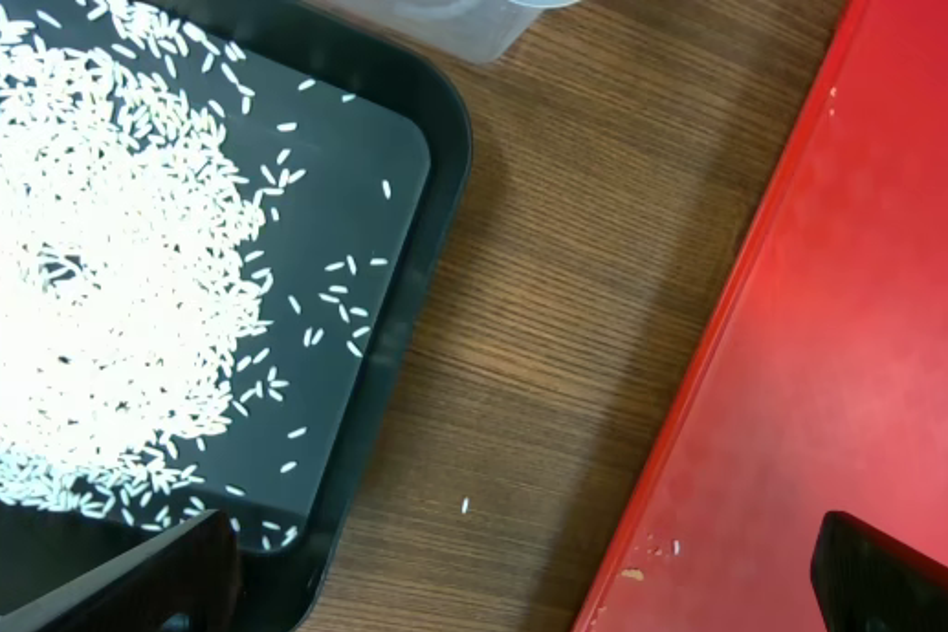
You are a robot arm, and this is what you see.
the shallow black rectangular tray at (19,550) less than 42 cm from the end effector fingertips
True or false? True
